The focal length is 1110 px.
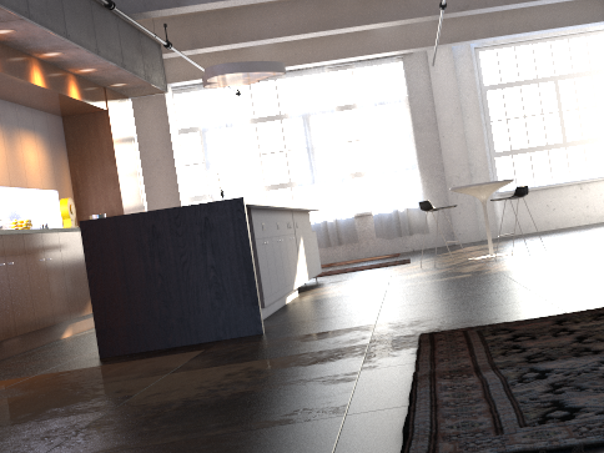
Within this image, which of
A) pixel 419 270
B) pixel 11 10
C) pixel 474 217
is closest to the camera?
pixel 11 10

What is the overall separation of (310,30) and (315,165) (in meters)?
5.85

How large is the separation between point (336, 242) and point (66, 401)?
15679mm

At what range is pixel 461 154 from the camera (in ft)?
69.3

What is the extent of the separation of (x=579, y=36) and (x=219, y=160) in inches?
294

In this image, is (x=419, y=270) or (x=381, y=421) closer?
(x=381, y=421)

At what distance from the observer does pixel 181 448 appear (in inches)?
148

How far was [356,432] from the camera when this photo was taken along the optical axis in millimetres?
3514

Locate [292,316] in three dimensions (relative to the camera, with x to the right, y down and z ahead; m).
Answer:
(-0.07, 0.72, 9.00)

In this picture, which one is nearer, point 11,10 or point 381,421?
point 381,421

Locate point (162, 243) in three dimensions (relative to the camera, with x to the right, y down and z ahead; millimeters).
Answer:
(-950, 120, 7860)

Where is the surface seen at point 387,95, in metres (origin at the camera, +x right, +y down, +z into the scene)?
(1.65, -2.54, 21.38)

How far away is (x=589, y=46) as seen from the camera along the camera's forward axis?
21.3 meters

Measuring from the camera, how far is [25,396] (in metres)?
6.22

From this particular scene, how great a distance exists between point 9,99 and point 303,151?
10258mm

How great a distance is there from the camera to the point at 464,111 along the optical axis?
21230 mm

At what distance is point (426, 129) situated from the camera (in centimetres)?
2131

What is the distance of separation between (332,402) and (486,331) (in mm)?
1599

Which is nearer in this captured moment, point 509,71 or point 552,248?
point 552,248

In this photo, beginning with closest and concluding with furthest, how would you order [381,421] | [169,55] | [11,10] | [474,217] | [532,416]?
[532,416], [381,421], [11,10], [169,55], [474,217]

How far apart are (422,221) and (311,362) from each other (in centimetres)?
1568

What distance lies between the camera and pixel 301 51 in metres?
18.8

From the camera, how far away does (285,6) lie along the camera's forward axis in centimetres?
1593
